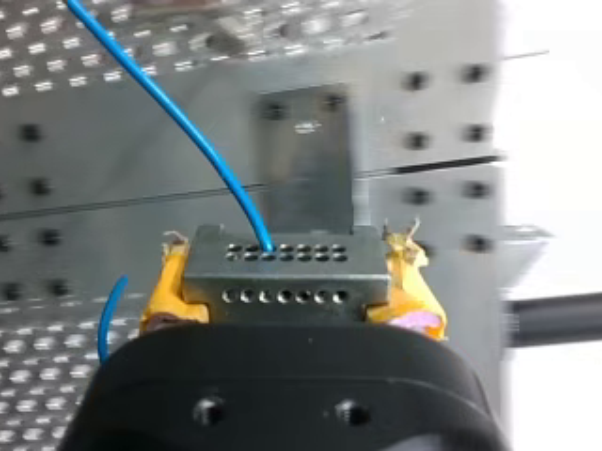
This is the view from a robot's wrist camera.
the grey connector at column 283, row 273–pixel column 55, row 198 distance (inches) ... 10
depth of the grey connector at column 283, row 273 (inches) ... 5
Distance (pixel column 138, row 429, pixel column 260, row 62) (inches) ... 10
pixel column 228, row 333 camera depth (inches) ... 3
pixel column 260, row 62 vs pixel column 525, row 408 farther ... pixel column 525, row 408
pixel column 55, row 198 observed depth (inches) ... 13
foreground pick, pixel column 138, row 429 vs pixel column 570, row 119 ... pixel column 138, row 429
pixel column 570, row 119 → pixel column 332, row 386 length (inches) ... 12
